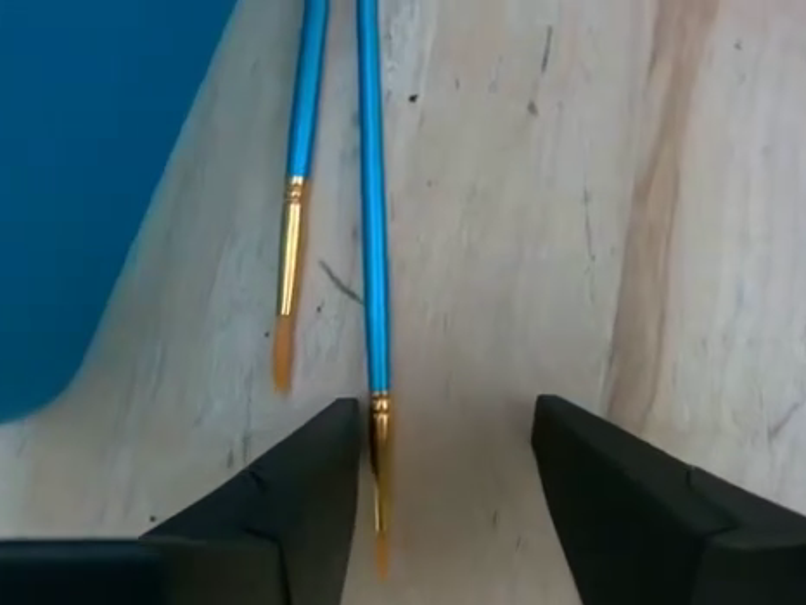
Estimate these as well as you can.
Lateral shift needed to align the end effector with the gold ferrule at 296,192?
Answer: Approximately 2.7 cm left.
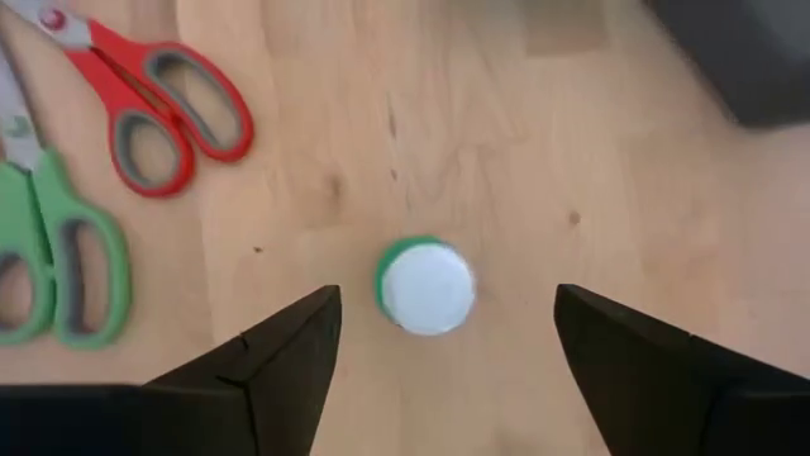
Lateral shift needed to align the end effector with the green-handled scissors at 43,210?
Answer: Approximately 19.2 cm left.
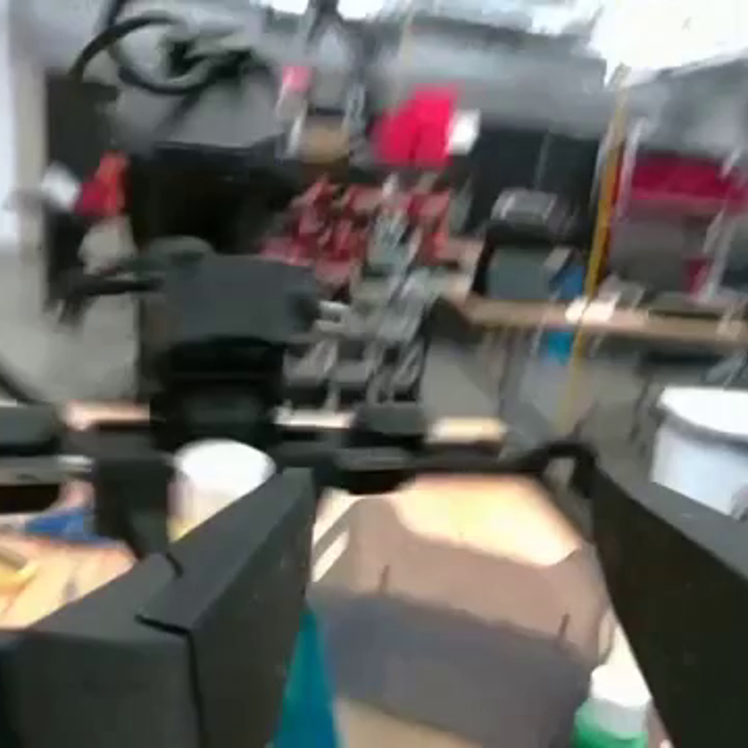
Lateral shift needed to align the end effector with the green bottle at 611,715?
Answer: Approximately 9.5 cm right.
